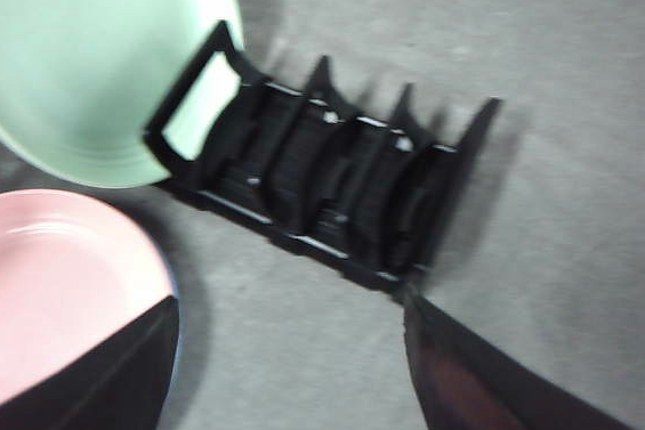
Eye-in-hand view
**Question:** Would a straight-line move of 10cm from the gripper's fingertips be too short to reach the rack located at (337,184)? Format: JSON
**Answer:** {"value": true}

**Question:** which way from the jaws is the green plate located at (64,42) in the image, right or left? Format: JSON
**Answer:** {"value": "left"}

**Question:** Which vertical direction in the image leads the gripper away from the green plate located at (64,42)? Format: JSON
**Answer:** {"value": "down"}

